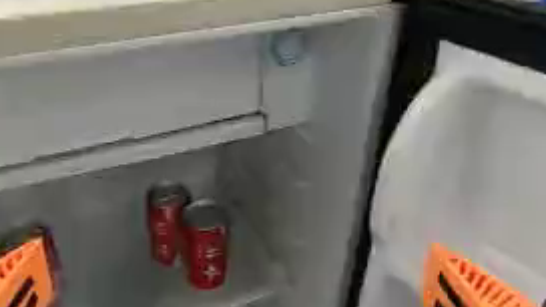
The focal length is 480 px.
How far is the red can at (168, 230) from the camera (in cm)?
63.2
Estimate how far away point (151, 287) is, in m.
0.646
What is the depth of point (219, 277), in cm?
59.9
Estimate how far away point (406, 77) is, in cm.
35.8
